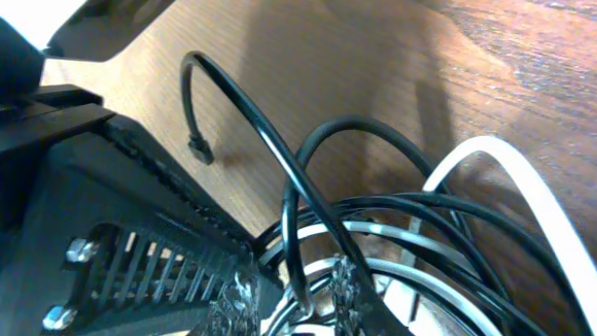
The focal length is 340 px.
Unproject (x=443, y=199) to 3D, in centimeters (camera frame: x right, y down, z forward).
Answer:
(4.3, 0.9, 10.0)

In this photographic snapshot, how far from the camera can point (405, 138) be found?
0.123m

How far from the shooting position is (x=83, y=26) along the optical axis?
70mm

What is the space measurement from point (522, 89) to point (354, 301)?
0.084m

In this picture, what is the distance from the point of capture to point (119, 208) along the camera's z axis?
82mm

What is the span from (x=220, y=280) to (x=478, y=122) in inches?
3.84

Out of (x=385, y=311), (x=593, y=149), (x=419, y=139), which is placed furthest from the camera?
(x=419, y=139)

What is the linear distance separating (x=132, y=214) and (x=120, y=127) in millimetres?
37

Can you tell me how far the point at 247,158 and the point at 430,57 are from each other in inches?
3.92

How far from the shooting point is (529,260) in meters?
0.095

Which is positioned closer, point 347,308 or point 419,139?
point 347,308

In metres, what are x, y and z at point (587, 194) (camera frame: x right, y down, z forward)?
(0.077, 0.007, 0.091)

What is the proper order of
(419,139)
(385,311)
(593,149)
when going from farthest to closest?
(419,139) → (593,149) → (385,311)

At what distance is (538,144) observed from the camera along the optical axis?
0.100m

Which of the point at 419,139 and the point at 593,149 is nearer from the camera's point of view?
the point at 593,149

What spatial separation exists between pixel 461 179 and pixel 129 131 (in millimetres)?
110

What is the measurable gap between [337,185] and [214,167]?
8.6 centimetres

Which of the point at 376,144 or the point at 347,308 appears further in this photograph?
the point at 376,144

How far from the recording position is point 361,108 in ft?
0.459

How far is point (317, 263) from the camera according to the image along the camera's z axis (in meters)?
0.133

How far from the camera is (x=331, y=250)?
136mm

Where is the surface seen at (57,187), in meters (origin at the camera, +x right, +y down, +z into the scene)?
(-0.054, 0.004, 0.073)

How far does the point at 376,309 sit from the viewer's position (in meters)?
0.070
